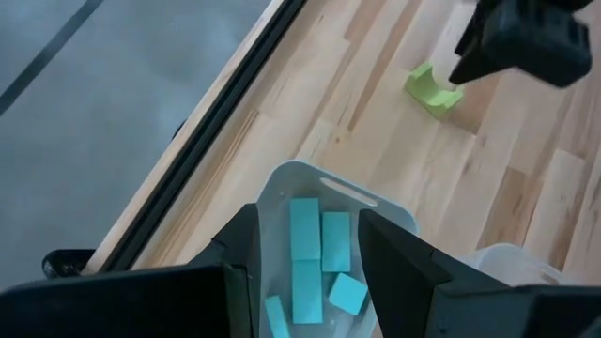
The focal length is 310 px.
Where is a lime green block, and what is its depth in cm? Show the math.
Location: (437, 99)
Edge pixels: (412, 71), (452, 106)
Size in pixels = sqrt((452 - 412)^2 + (106 - 71)^2) = 53 px
True size: about 6.2 cm
Distance = focal length * true size / size in pixels = 310 * 6.2 / 53 = 36.3 cm
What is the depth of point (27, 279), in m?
1.15
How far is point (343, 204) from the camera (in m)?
0.32
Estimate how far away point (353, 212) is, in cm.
32.9
